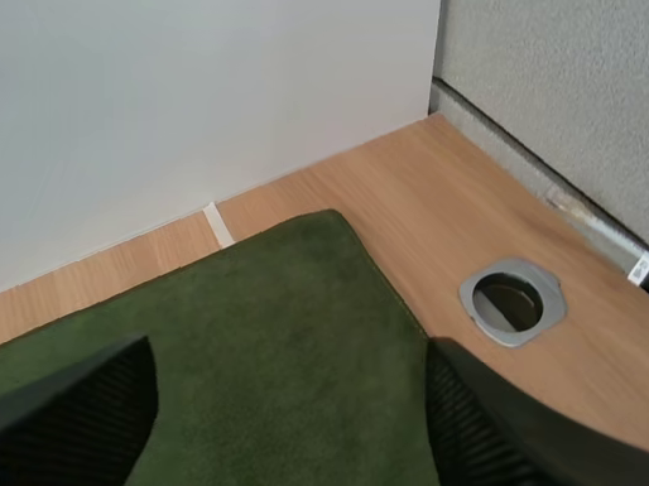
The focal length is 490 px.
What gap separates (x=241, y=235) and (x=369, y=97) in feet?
0.59

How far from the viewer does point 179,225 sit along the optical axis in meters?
0.46

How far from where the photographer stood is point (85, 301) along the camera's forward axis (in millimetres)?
414

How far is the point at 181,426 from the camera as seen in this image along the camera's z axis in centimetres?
34.4

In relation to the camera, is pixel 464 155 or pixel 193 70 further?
pixel 464 155

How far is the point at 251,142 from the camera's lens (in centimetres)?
43.9

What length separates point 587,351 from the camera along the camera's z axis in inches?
14.37

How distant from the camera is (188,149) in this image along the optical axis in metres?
0.41

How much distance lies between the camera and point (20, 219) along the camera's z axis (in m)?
0.39

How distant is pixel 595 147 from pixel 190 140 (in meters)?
0.33

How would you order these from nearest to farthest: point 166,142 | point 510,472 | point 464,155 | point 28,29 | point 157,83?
point 510,472 → point 28,29 → point 157,83 → point 166,142 → point 464,155

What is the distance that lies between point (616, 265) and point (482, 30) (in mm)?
238

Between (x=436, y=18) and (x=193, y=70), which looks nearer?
(x=193, y=70)

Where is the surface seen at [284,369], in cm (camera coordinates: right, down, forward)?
(-2.9, 9.3, 36.6)

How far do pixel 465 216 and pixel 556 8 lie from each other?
0.19 m

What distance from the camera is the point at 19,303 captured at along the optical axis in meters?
0.42

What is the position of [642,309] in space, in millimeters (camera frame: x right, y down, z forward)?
(257, 54, 384)

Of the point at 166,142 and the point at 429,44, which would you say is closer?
the point at 166,142

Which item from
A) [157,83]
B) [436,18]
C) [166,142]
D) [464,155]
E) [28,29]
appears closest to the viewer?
[28,29]

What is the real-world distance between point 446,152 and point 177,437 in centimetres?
36.2

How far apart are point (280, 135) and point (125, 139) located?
135mm

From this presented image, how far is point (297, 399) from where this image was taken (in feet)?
1.15

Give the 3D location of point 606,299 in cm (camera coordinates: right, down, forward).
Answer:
(23.2, 4.7, 39.1)
